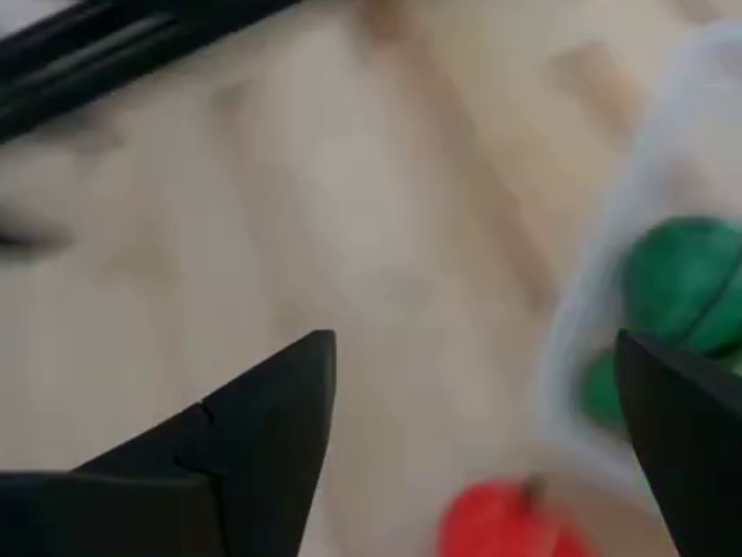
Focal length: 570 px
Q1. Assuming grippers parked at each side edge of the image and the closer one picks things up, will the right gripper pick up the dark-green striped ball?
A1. Yes

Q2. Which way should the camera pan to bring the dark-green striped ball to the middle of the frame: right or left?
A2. Right

